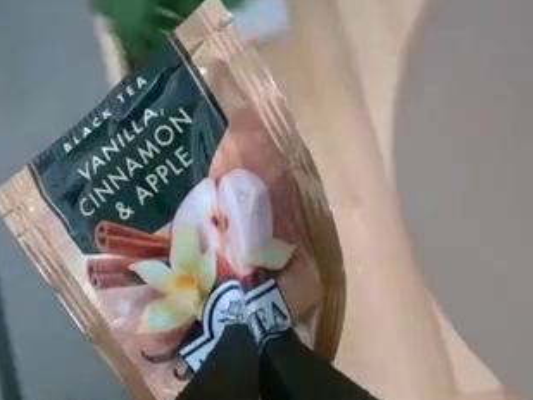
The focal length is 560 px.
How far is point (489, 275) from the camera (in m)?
0.314
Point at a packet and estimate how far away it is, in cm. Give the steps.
Pixel: (166, 211)
Edge pixels: (73, 316), (307, 151)
Size in the image = √((307 - 73)² + (316 - 151)²) = 286 px
Actual size ≈ 5.9 cm
Depth = focal length · actual size / size in the image = 560 · 5.9 / 286 = 11.6 cm
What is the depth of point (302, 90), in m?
0.364
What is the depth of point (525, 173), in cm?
30.7
